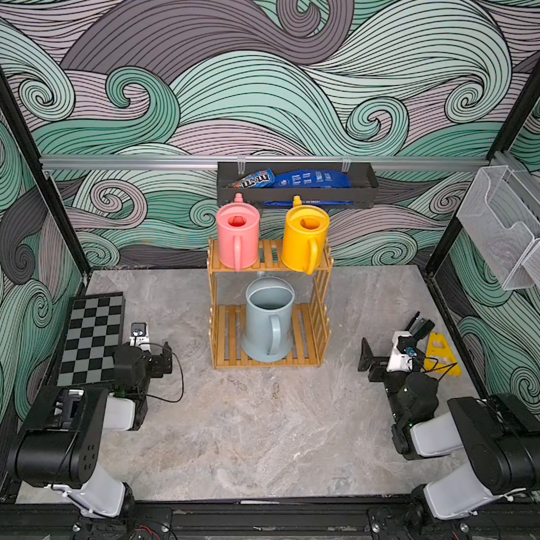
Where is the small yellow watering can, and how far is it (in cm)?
(305, 227), 75.9 cm
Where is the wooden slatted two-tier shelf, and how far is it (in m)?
(312, 327), 1.055 m
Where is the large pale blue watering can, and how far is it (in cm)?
(270, 305), 84.6 cm
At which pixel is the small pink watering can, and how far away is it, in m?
(238, 225), 0.766 m
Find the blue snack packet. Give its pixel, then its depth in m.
(339, 179), 0.940 m
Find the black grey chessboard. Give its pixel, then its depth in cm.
(96, 320), 105.4 cm
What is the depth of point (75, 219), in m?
1.142
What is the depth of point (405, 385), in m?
0.705
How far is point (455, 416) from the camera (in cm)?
52.7
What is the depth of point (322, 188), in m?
0.915
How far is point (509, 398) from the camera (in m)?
0.524
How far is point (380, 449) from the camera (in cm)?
85.4
